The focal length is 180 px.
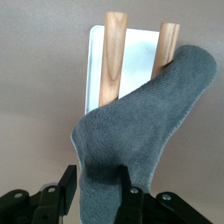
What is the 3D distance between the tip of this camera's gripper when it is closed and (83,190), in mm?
24

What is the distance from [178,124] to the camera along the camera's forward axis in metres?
0.186

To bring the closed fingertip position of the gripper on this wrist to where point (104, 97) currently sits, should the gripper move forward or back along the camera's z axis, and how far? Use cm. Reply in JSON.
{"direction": "back", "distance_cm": 2.9}

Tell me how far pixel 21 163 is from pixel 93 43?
9.64 inches

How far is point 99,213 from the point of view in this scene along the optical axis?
0.183 metres

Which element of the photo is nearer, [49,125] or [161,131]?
[161,131]

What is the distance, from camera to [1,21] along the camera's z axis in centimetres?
23.9

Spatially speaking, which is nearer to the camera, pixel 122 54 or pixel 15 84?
pixel 122 54

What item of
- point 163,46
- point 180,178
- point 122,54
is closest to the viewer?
point 122,54

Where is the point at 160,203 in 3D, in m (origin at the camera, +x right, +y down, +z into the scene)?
(0.028, 0.053, 0.104)

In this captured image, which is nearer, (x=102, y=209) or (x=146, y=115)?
(x=146, y=115)

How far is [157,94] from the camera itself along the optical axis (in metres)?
0.154

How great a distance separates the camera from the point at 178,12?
0.749 ft

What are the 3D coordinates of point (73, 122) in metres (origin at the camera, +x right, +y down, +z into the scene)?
(-0.062, 0.018, 0.289)

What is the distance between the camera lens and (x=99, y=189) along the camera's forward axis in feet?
0.567

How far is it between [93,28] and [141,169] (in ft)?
0.604

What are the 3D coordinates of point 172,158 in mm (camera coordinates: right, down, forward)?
(103, 78, 305)

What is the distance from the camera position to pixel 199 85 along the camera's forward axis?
17.3 centimetres

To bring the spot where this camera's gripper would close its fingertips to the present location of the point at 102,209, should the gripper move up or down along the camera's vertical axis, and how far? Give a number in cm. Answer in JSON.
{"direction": "down", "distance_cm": 3.5}

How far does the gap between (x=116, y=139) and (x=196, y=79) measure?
9.3cm

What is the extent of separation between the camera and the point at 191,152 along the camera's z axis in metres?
0.300

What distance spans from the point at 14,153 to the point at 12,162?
2.1 cm

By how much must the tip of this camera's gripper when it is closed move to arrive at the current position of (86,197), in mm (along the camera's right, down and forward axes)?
(-12, 21, 14)

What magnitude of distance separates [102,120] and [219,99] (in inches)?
8.10

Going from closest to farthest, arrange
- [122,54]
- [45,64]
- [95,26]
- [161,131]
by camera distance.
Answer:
[122,54]
[161,131]
[95,26]
[45,64]

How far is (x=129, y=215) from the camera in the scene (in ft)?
0.283

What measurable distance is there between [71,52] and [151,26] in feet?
0.369
